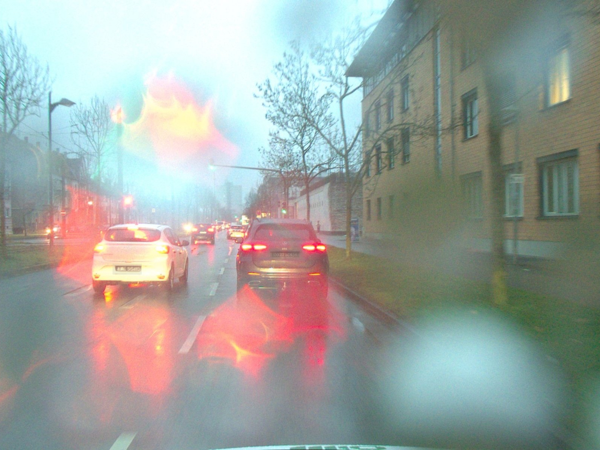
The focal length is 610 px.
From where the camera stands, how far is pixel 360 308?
11324 millimetres

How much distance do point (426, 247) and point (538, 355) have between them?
83.4ft

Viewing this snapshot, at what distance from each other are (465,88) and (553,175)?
8.81m

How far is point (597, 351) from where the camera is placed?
636cm

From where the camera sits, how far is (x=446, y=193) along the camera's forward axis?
30585 millimetres

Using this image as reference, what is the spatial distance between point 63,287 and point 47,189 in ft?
194

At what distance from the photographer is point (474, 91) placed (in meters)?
26.9

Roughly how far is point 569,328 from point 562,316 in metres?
0.77

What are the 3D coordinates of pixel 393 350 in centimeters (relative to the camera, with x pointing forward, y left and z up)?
(741, -114, -146)

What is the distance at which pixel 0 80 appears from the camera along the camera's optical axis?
20.5 m

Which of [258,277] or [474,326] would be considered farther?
[258,277]

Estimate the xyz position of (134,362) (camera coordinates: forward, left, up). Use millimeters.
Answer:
(12531, 3411, -2709)

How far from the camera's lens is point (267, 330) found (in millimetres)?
11182

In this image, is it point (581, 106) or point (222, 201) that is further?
point (581, 106)

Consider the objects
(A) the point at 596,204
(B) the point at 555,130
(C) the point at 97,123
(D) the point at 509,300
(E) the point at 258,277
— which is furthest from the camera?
(C) the point at 97,123

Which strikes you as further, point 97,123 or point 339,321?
point 97,123

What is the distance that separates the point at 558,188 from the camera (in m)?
20.5

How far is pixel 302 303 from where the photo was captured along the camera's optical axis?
11331 mm

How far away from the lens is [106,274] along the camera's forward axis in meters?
12.6

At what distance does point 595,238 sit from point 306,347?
1090 cm

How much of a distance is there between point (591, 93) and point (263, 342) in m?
12.8

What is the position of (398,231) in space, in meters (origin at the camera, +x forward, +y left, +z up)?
(40.21, -6.56, -0.40)

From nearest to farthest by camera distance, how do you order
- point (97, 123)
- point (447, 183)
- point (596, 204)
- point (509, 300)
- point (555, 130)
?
point (509, 300), point (596, 204), point (555, 130), point (447, 183), point (97, 123)
